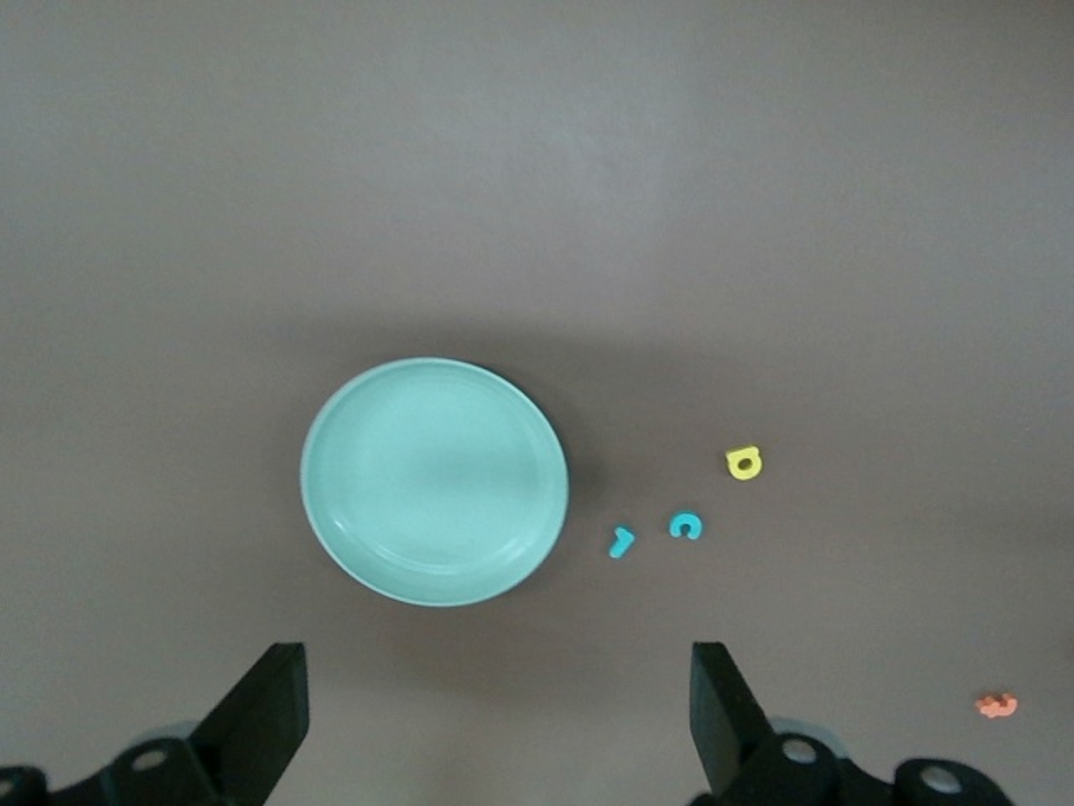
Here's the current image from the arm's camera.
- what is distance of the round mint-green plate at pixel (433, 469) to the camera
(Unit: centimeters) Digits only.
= 50.6
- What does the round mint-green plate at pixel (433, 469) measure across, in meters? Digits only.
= 0.198
